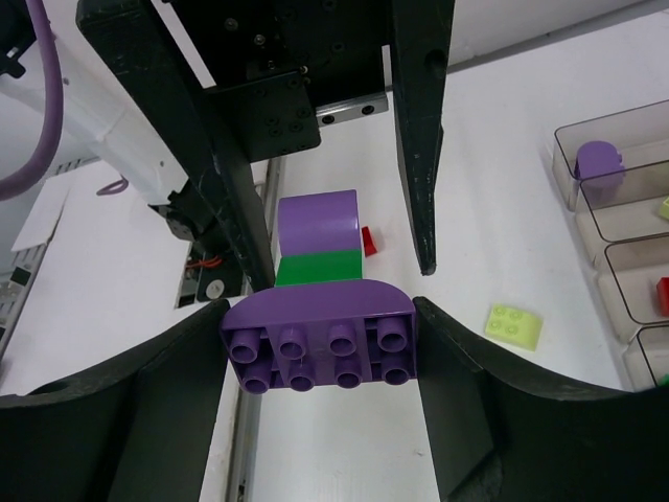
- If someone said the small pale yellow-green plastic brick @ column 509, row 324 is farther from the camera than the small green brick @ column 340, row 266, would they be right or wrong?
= right
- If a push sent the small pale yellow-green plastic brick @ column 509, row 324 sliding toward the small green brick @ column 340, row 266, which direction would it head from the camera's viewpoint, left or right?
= left
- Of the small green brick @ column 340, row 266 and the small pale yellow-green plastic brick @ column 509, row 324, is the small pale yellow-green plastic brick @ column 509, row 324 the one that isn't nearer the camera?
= yes
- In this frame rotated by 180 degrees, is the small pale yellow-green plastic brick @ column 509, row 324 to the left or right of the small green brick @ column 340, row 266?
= left
